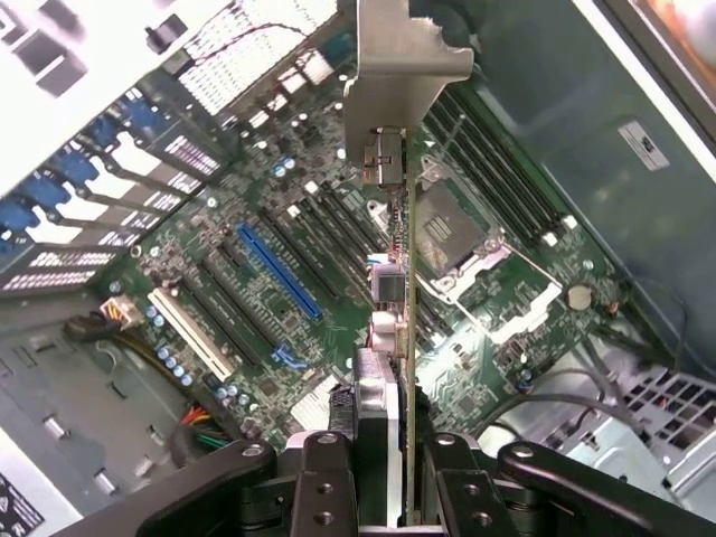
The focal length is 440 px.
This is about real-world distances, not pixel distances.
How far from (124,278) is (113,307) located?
32 mm

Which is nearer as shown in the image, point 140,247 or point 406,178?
point 406,178

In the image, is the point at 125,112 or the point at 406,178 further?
the point at 125,112

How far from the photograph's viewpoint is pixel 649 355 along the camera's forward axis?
1.193ft

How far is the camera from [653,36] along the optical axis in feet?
0.640

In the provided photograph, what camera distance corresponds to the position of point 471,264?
0.339m

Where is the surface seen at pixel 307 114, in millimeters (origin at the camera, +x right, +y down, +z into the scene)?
(-38, -122, 338)

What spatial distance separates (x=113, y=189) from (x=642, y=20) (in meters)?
0.278

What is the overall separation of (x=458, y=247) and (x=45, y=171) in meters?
0.268

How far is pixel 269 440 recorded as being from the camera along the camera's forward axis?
0.346 m

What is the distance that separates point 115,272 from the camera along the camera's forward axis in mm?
339

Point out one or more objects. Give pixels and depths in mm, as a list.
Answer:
- gpu (405, 337): 130 mm
- green motherboard (281, 337): 344 mm
- square silver processor socket (448, 235): 343 mm

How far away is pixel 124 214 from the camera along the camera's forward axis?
0.924 feet

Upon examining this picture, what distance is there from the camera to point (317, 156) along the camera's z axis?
0.340 metres

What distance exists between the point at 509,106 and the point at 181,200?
0.254 meters

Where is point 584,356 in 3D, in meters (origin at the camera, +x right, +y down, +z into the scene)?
(0.188, 0.068, 0.362)

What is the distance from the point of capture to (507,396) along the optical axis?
1.150 feet

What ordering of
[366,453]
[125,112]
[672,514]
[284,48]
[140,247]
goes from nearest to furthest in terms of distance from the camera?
[672,514]
[366,453]
[125,112]
[284,48]
[140,247]
